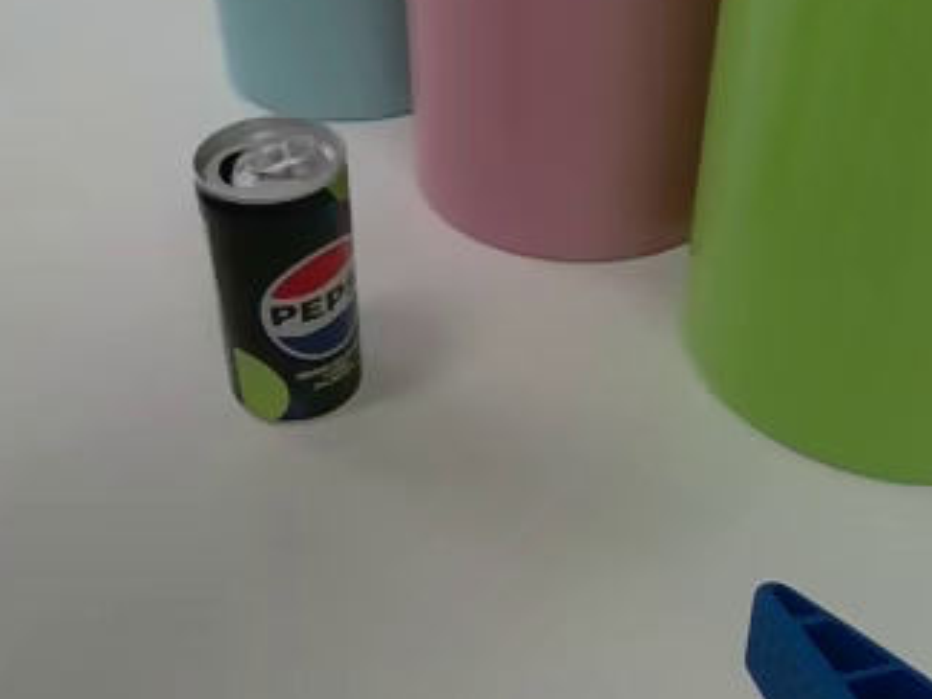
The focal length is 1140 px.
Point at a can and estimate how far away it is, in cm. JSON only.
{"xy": [277, 217], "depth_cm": 36.3}
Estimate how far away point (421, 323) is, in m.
0.464
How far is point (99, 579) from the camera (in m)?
0.375
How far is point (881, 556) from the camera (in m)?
0.360
